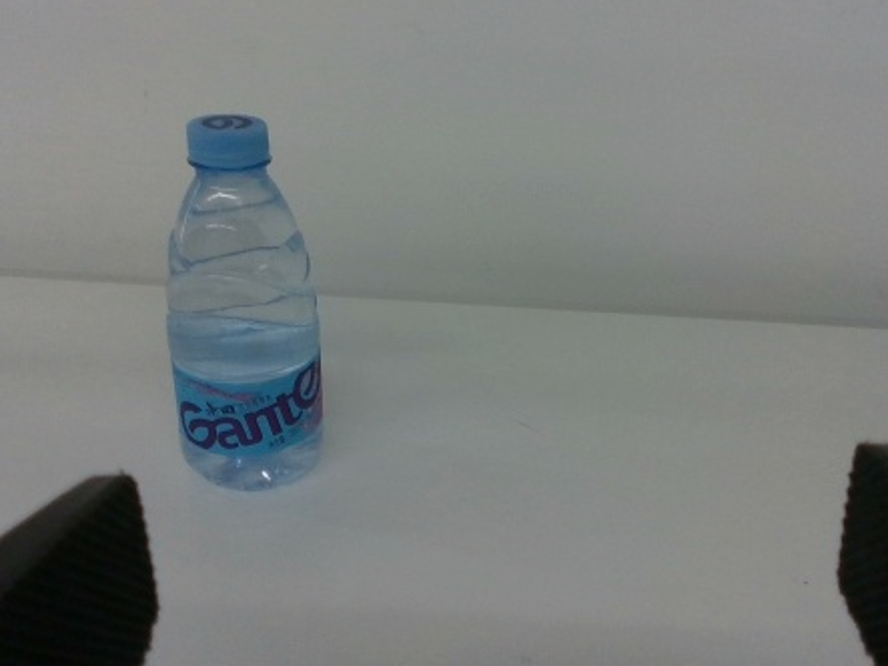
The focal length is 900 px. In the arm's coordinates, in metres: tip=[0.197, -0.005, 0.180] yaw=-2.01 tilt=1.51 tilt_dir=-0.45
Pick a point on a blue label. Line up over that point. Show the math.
Blue label: at (245, 418)
Spot straight below the gripper: below the image
Offset right in the image: about -0.093 m
Offset up in the image: about 0.258 m
Image right, in the arm's axes = (cos(yaw), sin(yaw)) = (cos(-2.01), sin(-2.01)) = (-0.425, -0.905)
Image up, in the arm's axes = (-sin(yaw), cos(yaw)) = (0.905, -0.425)
Move = offset right * image right + offset up * image up = -0.093 * (-0.425, -0.905) + 0.258 * (0.905, -0.425) = (0.273, -0.025) m
New position = tip + move = (0.197, -0.005) + (0.273, -0.025) = (0.470, -0.030) m
Distance to move = sqrt(0.273^2 + (-0.025)^2) = 0.274 m
Lined up before moving (within 0.02 m)? 0.274 >= 0.02, so no
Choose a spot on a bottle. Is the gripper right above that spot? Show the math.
Bottle: at (239, 291)
Spot straight below the gripper: below the image
Offset right in the image: about -0.096 m
Offset up in the image: about 0.263 m
Image right, in the arm's axes = (cos(yaw), sin(yaw)) = (cos(-2.01), sin(-2.01)) = (-0.425, -0.905)
Image up, in the arm's axes = (-sin(yaw), cos(yaw)) = (0.905, -0.425)
Move = offset right * image right + offset up * image up = -0.096 * (-0.425, -0.905) + 0.263 * (0.905, -0.425) = (0.279, -0.025) m
New position = tip + move = (0.197, -0.005) + (0.279, -0.025) = (0.476, -0.030) m
Distance to move = sqrt(0.279^2 + (-0.025)^2) = 0.280 m
Lined up (within 0.02 m)? 0.280 >= 0.02, so no
